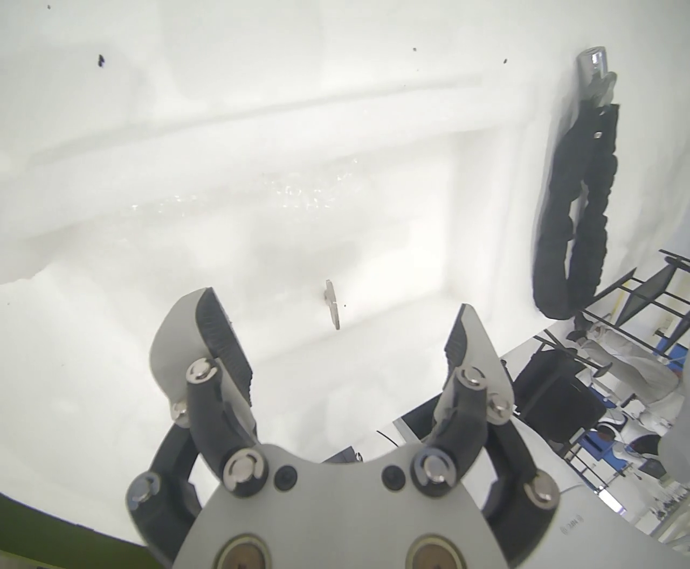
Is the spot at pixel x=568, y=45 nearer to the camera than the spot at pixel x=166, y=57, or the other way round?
the spot at pixel x=166, y=57

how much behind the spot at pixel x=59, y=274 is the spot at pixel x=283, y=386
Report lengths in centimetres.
9.9cm

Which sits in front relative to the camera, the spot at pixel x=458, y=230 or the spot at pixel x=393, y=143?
the spot at pixel x=393, y=143

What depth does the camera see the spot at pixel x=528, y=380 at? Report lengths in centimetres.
148.9cm

